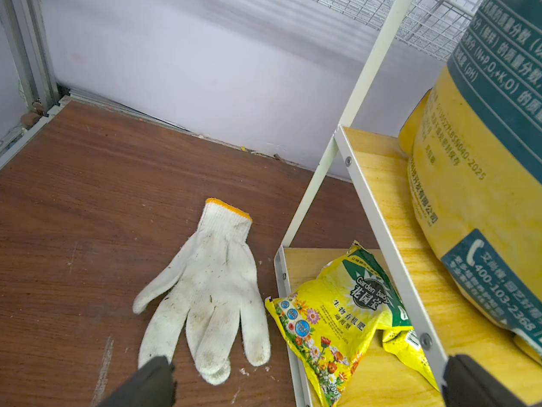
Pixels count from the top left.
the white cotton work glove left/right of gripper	left
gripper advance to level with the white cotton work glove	17.5 cm
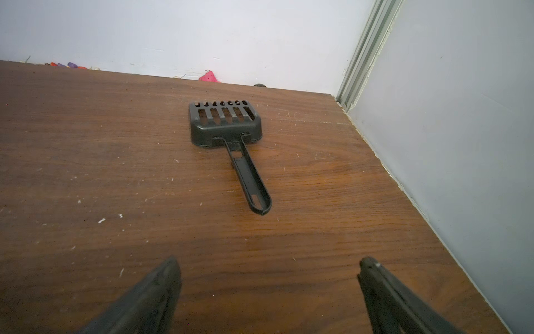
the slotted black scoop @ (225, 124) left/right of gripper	left
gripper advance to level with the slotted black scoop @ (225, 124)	18.0 cm
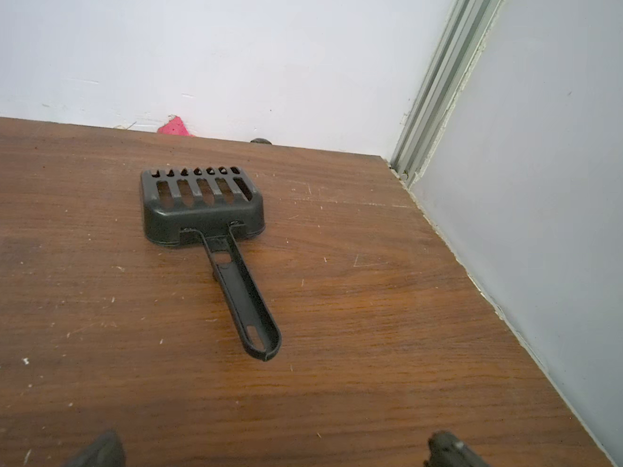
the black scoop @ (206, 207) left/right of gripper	left
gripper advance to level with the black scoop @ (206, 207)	17.9 cm
